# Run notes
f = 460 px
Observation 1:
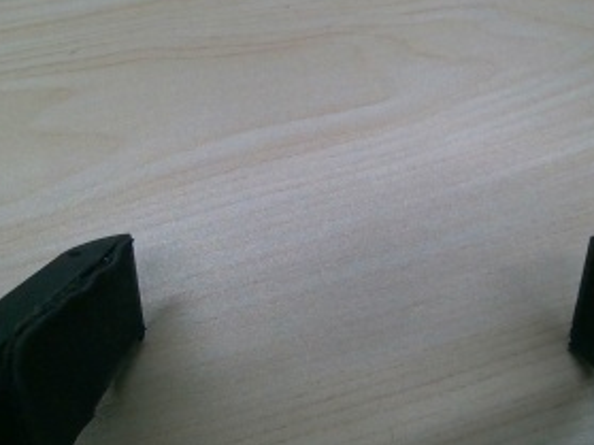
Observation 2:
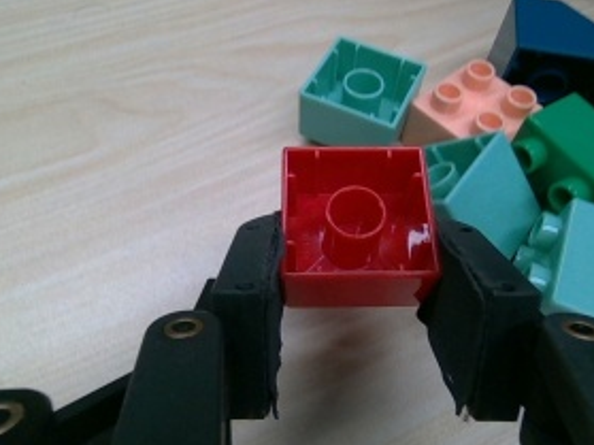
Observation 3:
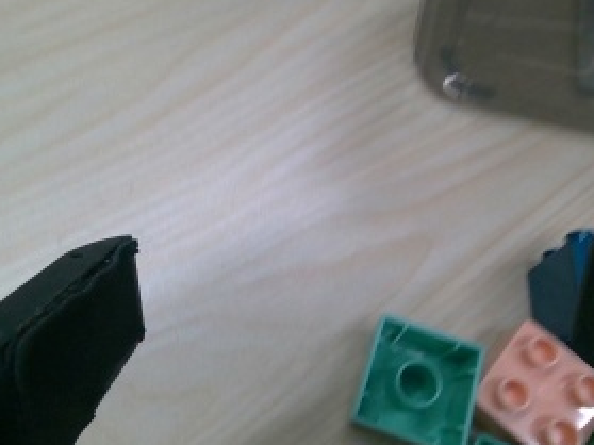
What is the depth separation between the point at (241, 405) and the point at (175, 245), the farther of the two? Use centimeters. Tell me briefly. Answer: Looks like 2.4 centimeters.
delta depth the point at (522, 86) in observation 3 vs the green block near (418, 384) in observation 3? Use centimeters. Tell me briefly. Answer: Looks like 6.8 centimeters.
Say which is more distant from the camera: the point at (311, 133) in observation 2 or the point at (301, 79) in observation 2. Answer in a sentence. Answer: The point at (301, 79) in observation 2 is deeper.
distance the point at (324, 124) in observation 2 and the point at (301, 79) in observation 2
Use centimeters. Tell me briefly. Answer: Around 3.9 centimeters.
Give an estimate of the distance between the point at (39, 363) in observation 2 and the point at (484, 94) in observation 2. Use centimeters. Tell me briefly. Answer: Straight line: 15.3 centimeters.
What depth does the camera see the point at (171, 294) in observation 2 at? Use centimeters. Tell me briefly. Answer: Depth: 13.4 centimeters.
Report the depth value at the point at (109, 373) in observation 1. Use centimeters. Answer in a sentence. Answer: The point at (109, 373) in observation 1 sits about 7.7 centimeters away.
